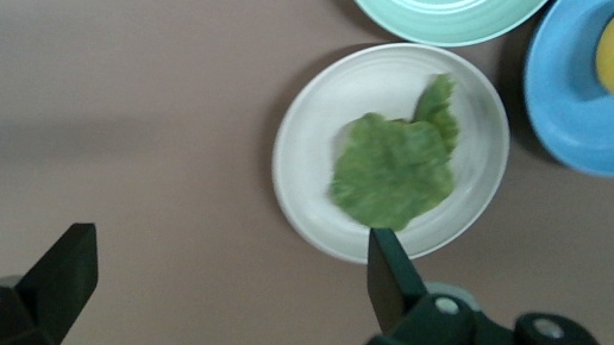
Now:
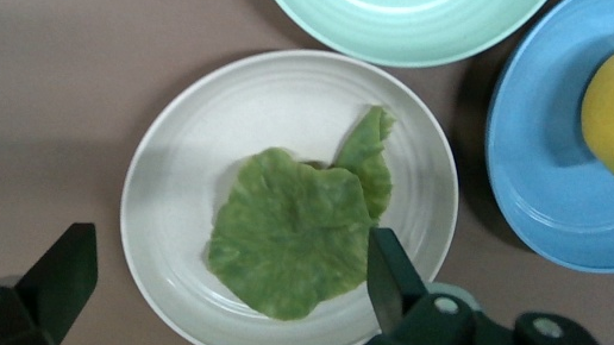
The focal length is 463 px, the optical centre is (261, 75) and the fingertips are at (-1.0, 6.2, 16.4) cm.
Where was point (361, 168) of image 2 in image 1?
[435, 119]
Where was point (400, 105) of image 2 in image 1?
[459, 72]
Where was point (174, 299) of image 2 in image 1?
[313, 225]
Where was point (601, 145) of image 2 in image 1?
[612, 83]
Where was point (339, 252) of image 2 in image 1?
[425, 180]
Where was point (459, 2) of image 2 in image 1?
out of view
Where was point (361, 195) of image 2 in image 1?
[438, 138]
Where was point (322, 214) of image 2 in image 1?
[411, 155]
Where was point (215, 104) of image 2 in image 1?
[327, 87]
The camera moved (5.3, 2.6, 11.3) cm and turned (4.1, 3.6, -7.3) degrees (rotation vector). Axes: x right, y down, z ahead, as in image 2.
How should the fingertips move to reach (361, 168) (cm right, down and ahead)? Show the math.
Same point in image 1: (435, 119)
Lens distortion: small
Corrected for the turn = (435, 119) rotated by (-4.1, -3.6, 7.3) degrees = (395, 171)
Parallax in x = 395 − 361 = 34 px
Pixels from centre = 395 − 261 = 134 px
Depth = (focal length × move right − pixels from centre × move ahead) / parallax = (463 × 5.3 − 134 × 11.3) / 34 = (2453.9 − 1514.2) / 34 = 939.7 / 34 = 27.6 cm
Right of the camera = (x − centre x) × depth / focal length = (361 − 261) × 27.6 / 463 = 6.0 cm
Down from the camera = (y − centre y) × depth / focal length = (168 − 75) × 27.6 / 463 = 5.5 cm
Offset = (right, down, depth) − fingertips = (6.0, 5.5, 27.6) − (-1.0, 6.2, 16.4) = (7.0, -0.7, 11.2) cm
Would the fingertips close on that exact spot? no
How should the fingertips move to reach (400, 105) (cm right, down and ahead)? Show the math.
Same point in image 1: (459, 72)
Lens distortion: small
Corrected for the turn = (459, 72) rotated by (-4.1, -3.6, 7.3) degrees = (423, 128)
Parallax in x = 423 − 400 = 23 px
Pixels from centre = 423 − 261 = 162 px
Depth = (focal length × move right − pixels from centre × move ahead) / parallax = (463 × 5.3 − 162 × 11.3) / 23 = (2453.9 − 1830.6) / 23 = 623.3 / 23 = 27.1 cm
Right of the camera = (x − centre x) × depth / focal length = (400 − 261) × 27.1 / 463 = 8.1 cm
Down from the camera = (y − centre y) × depth / focal length = (105 − 75) × 27.1 / 463 = 1.8 cm
Offset = (right, down, depth) − fingertips = (8.1, 1.8, 27.1) − (-1.0, 6.2, 16.4) = (9.1, -4.4, 10.7) cm
Would the fingertips close on that exact spot? no
